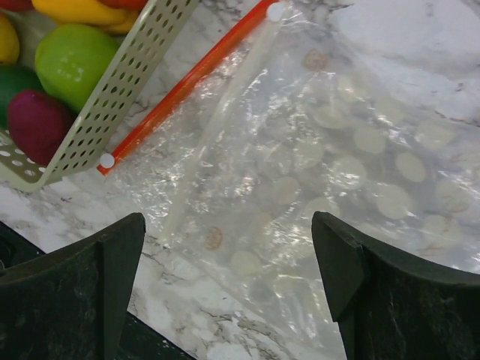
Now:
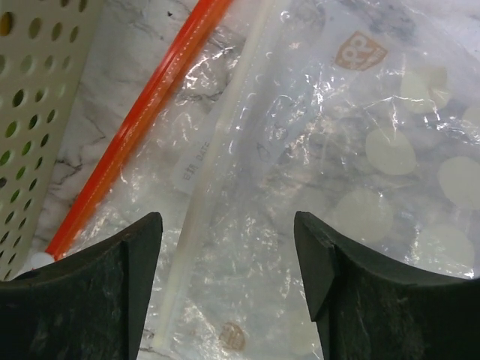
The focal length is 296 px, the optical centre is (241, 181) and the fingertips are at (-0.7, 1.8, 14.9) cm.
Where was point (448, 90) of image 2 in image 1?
[364, 88]
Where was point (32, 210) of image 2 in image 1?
[107, 133]
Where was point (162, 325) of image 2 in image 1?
[167, 227]
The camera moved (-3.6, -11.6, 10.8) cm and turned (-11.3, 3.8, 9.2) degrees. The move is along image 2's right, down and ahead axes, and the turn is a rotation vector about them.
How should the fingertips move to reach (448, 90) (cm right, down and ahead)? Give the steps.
In image 1: (364, 88)
Lens distortion: small
Corrected for the turn = (364, 88) rotated by (11.3, -3.8, -9.2) degrees = (330, 3)
Disparity in x = 330 - 448 = -118 px
Pixels from centre = 330 - 241 = 89 px
Depth = (focal length * move right - pixels from centre * move ahead) / disparity = (296 * (-3.6) - 89 * 10.8) / (-118) = (-1065.6 - 961.2) / (-118) = -2026.8 / (-118) = 17.2 cm
Right of the camera ~ 12.2 cm
Down from the camera ~ -5.4 cm
From the fingertips = (right, down, depth) - fingertips = (12.2, -5.4, 17.2) - (-0.7, 1.8, 14.9) = (12.9, -7.2, 2.3) cm
Between the fingers? no
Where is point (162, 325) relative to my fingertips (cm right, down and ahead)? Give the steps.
In image 1: (167, 227)
Lens distortion: small
Corrected for the turn = (167, 227) rotated by (11.3, -3.8, -9.2) degrees = (151, 182)
Disparity in y = 182 - 325 = -143 px
Pixels from centre = 182 - 181 = 1 px
Depth = (focal length * move down - pixels from centre * move ahead) / disparity = (296 * (-11.6) - 1 * 10.8) / (-143) = (-3433.6 - 10.8) / (-143) = -3444.4 / (-143) = 24.1 cm
Right of the camera ~ -6.5 cm
Down from the camera ~ 11.9 cm
From the fingertips = (right, down, depth) - fingertips = (-6.5, 11.9, 24.1) - (-0.7, 1.8, 14.9) = (-5.8, 10.1, 9.2) cm
Between the fingers? no
